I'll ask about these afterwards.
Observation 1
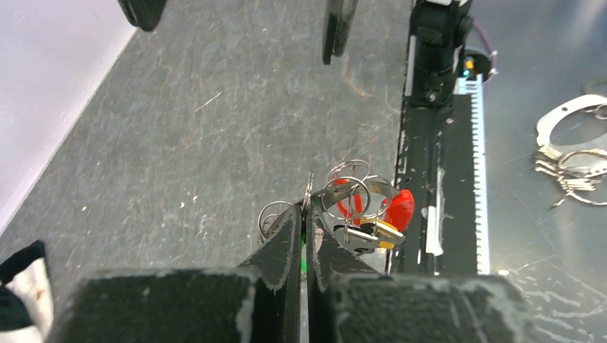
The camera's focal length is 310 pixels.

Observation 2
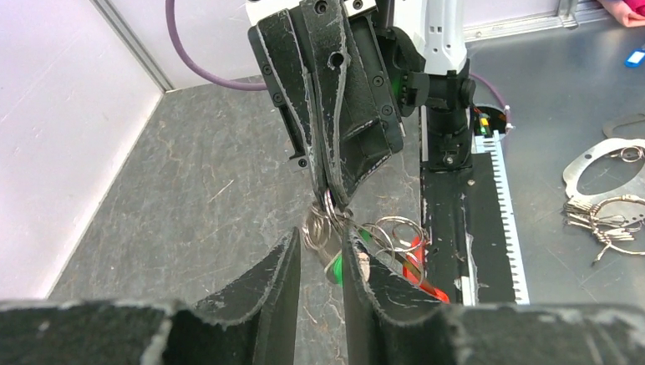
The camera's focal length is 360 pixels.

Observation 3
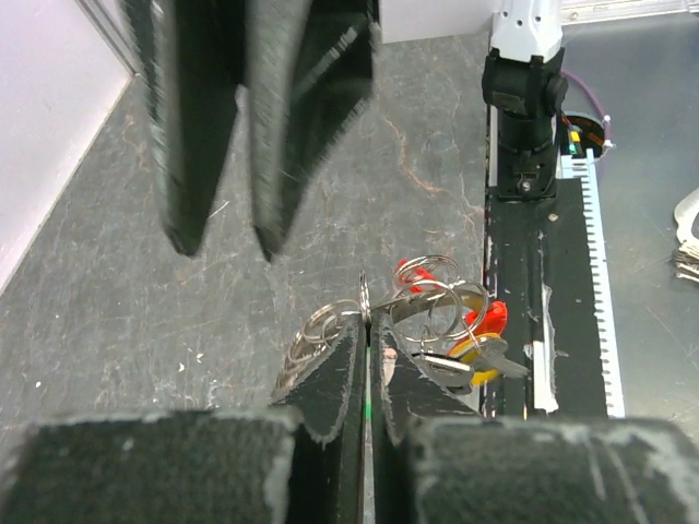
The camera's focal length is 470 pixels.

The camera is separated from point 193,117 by 12 centimeters.
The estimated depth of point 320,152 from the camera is 14 centimeters.
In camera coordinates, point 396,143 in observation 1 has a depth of 52 centimeters.
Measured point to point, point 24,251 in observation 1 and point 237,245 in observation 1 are 39 centimeters apart.
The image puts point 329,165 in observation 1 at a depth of 52 centimeters.
